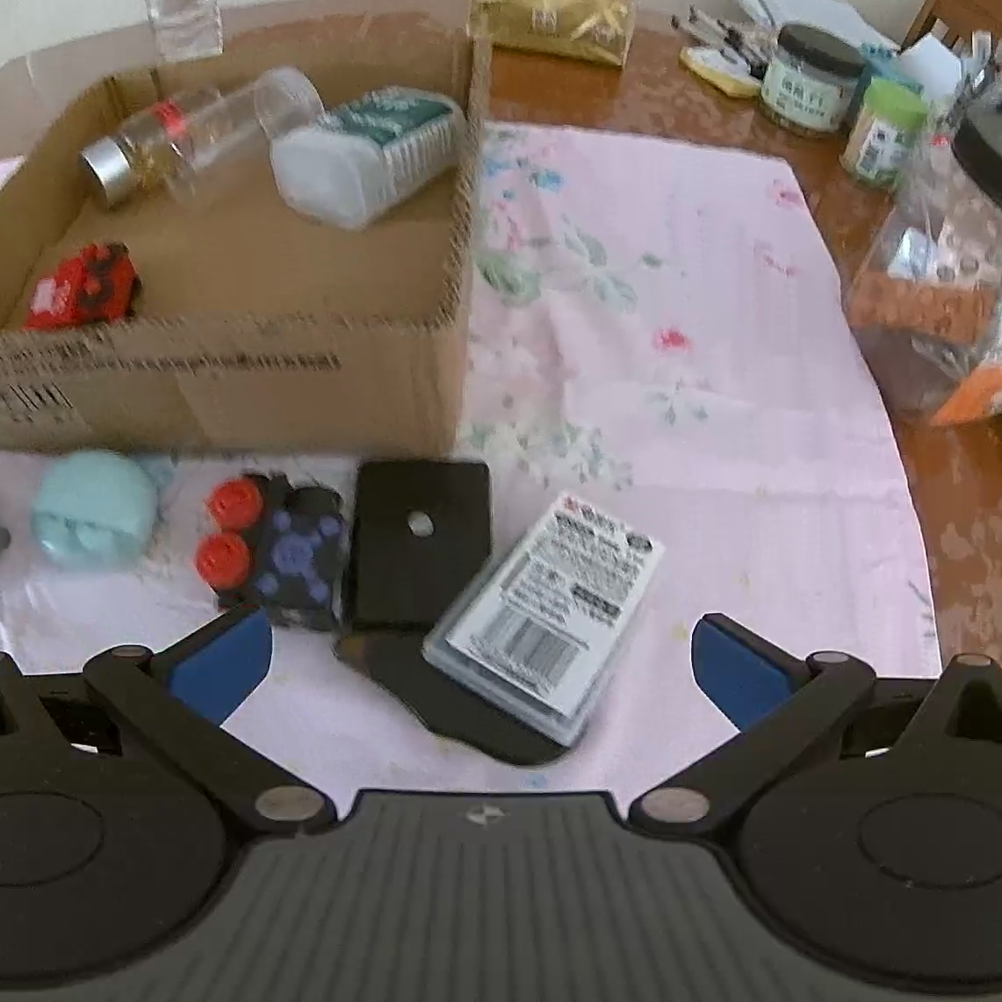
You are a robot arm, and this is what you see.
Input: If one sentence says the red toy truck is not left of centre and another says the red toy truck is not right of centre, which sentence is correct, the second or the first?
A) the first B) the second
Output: B
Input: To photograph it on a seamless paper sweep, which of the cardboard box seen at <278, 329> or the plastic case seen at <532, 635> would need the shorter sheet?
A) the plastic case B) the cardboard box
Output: A
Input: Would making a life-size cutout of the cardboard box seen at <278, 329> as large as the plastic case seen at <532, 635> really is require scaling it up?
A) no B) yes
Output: A
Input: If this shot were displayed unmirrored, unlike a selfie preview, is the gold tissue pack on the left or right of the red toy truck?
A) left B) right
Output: B
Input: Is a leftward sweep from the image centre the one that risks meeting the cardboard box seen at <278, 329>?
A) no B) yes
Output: B
